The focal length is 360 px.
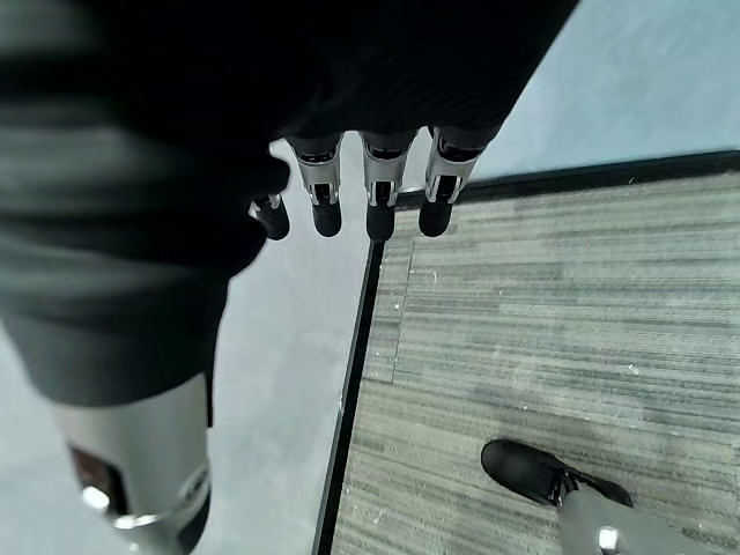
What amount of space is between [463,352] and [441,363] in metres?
0.04

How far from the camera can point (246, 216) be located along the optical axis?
0.219 ft

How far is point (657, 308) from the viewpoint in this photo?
1.618 ft

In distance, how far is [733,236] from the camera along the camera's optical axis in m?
0.46

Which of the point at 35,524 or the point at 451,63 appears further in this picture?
the point at 35,524

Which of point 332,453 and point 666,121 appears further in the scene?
point 332,453

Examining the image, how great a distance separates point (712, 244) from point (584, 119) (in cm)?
23.5

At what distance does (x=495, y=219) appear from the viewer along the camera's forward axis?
648mm

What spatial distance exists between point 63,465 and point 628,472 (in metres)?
0.65

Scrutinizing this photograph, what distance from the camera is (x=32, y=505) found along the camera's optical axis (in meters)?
0.33

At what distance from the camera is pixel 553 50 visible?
1.416ft

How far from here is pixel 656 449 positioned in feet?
1.51

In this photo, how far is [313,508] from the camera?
626mm

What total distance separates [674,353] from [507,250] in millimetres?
264

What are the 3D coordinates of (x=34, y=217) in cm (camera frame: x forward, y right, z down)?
(4.7, -4.1, -1.0)

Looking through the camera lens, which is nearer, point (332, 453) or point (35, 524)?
point (35, 524)

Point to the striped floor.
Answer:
[554,325]

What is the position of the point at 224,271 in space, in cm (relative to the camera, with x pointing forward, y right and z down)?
(6.5, -2.3, -0.4)
